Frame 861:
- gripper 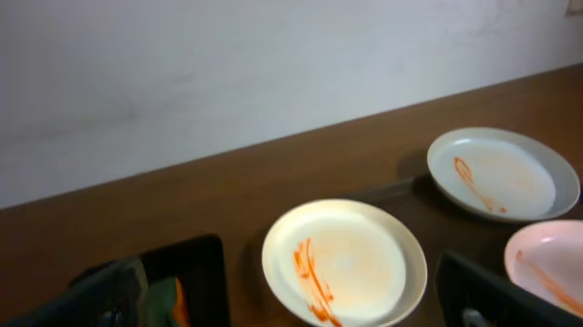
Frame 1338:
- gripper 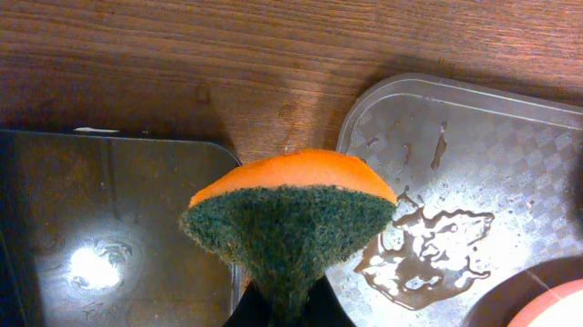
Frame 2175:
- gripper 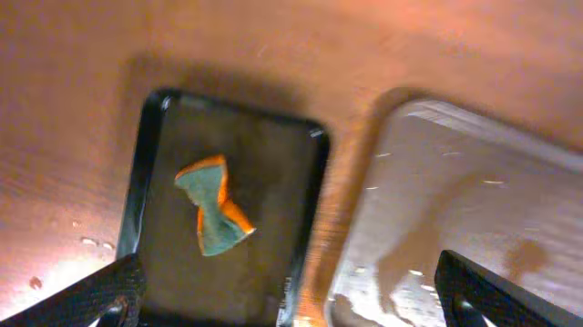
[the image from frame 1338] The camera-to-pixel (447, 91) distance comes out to 216 mm.
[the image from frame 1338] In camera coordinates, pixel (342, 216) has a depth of 75 mm.
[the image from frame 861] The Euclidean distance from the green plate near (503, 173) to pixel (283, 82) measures 405 mm.
